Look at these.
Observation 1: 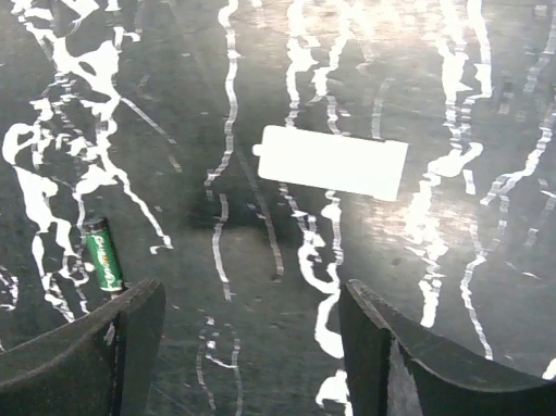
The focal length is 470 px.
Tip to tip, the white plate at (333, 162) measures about 6.8cm.
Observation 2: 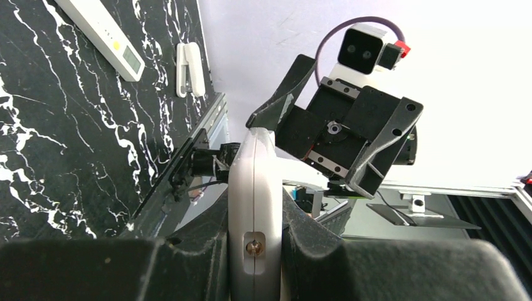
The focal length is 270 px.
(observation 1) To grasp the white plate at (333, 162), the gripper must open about 2.4cm.
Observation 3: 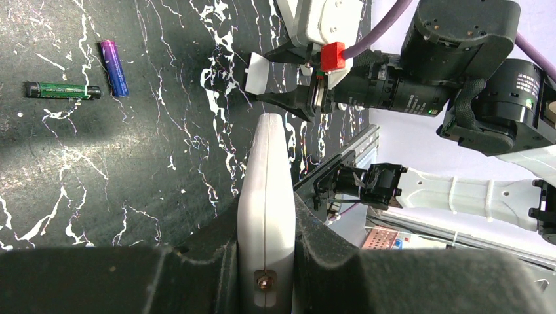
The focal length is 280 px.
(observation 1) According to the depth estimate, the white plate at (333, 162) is 21.4cm from the camera.
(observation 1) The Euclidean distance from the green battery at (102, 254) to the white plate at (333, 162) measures 12.0cm.
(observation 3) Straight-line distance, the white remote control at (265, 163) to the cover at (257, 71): 27.9cm.
